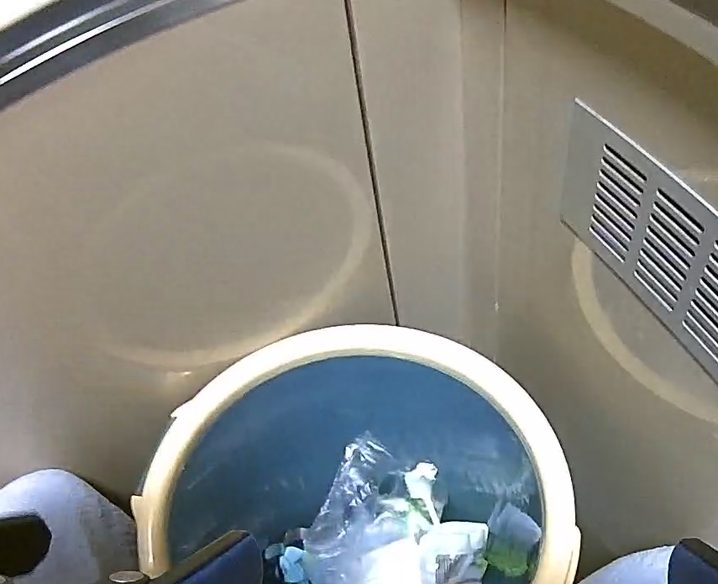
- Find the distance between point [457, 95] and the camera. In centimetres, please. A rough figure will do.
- 40cm
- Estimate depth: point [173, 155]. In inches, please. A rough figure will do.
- 13in
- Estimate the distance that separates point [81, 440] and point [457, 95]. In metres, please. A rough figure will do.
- 0.37m
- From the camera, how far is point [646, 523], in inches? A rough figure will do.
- 15in
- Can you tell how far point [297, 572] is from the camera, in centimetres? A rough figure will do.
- 52cm
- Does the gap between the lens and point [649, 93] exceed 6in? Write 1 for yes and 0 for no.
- 1
